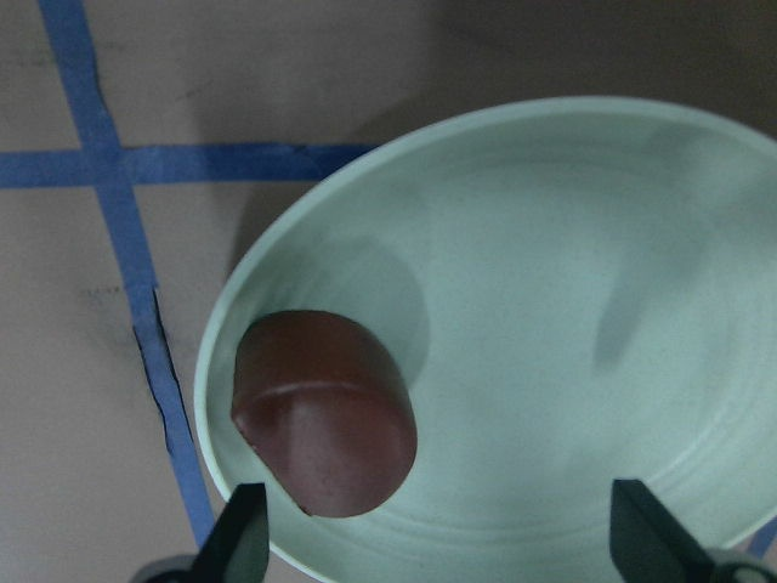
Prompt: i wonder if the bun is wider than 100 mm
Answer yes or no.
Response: No

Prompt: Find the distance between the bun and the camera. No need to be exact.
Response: 142 mm

